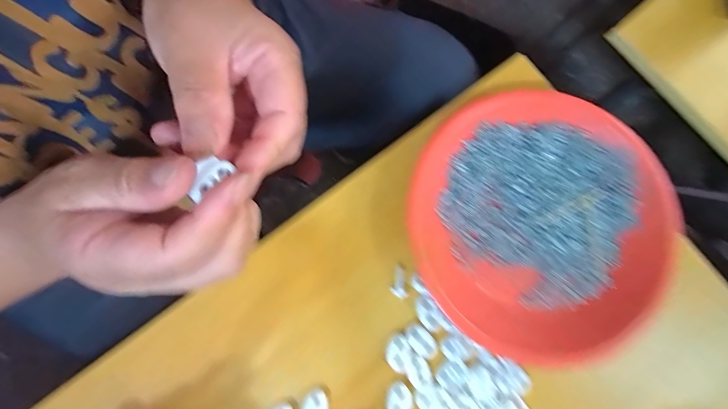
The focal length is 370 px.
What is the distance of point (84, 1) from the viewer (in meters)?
0.187

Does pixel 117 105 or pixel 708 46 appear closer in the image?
pixel 117 105

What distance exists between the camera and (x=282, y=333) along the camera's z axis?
271 mm

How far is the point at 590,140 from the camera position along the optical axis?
281 mm

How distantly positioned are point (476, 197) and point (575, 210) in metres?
0.076

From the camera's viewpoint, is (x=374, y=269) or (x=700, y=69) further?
(x=700, y=69)

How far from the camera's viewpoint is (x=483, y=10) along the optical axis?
0.920 meters

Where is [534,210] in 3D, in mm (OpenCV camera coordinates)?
(130, 5, 280)

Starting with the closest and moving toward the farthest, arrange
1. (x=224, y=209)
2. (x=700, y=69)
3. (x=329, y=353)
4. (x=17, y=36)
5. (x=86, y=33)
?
(x=224, y=209) → (x=17, y=36) → (x=86, y=33) → (x=329, y=353) → (x=700, y=69)

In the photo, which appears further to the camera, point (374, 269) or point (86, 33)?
point (374, 269)

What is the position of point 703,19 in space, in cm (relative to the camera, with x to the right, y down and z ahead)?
(31.3, -17.1, 32.6)

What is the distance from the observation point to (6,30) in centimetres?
17.3

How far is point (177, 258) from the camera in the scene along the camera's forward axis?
0.485ft

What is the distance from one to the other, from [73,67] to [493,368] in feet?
1.024

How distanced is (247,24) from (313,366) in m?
0.219

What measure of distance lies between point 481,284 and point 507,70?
0.183 metres

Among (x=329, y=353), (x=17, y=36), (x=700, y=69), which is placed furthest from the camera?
(x=700, y=69)

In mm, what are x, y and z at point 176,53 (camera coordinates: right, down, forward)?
(-81, -66, 165)

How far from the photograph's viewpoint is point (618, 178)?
278 millimetres

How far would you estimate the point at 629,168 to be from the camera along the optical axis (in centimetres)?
27.6

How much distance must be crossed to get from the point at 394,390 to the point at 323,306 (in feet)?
0.250

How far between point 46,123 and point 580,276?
0.354 meters

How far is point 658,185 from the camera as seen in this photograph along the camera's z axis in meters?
0.270
